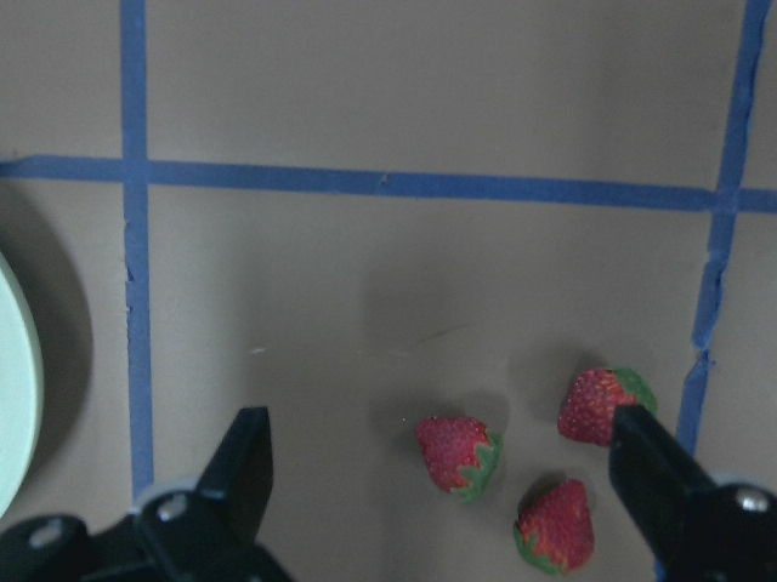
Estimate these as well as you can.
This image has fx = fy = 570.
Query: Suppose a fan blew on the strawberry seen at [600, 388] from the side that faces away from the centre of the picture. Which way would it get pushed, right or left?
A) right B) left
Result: B
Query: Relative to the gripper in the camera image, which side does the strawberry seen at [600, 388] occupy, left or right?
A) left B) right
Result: B
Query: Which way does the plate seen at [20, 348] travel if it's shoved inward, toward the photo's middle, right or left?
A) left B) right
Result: B
